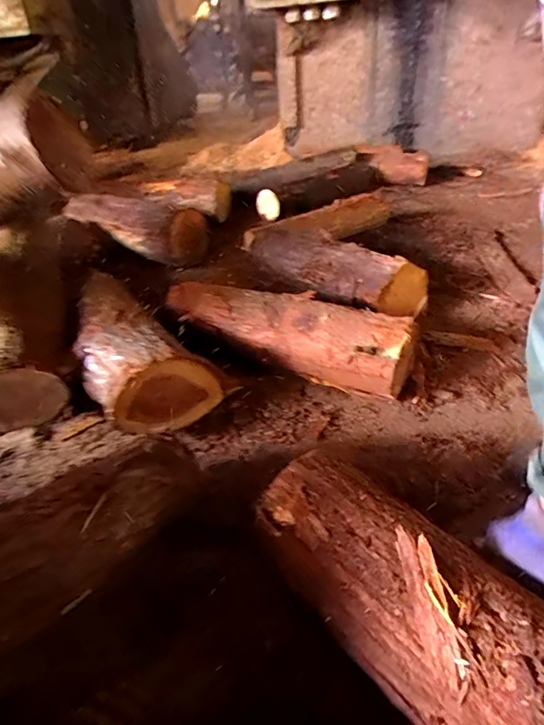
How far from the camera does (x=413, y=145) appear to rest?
212.0cm

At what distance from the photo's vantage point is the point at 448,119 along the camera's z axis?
2.052m

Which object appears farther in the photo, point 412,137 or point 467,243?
point 412,137

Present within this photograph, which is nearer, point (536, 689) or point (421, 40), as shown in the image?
point (536, 689)

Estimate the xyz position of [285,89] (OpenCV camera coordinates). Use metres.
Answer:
(0.062, -1.240, 2.068)

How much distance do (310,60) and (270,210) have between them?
943mm

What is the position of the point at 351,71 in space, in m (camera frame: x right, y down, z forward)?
(0.352, -1.292, 2.024)

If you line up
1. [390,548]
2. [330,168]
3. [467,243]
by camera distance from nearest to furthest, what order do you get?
[390,548], [467,243], [330,168]

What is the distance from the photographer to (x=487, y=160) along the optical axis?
6.592 ft

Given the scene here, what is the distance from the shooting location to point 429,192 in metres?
1.831

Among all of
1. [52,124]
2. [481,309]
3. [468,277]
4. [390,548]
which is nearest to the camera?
[390,548]

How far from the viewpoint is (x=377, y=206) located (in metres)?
1.440

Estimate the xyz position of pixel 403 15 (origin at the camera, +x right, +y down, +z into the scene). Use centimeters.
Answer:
(53.7, -141.2, 185.6)

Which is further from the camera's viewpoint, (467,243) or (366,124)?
(366,124)

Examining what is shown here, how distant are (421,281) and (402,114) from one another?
1.459m

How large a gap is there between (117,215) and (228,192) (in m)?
0.427

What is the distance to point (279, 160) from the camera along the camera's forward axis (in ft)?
7.915

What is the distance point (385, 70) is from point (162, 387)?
1.943 metres

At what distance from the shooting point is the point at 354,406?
0.809 meters

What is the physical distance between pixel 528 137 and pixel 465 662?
2243 millimetres

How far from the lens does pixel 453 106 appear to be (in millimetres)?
2028

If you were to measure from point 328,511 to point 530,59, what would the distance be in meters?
2.086

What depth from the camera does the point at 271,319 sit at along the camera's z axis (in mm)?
828
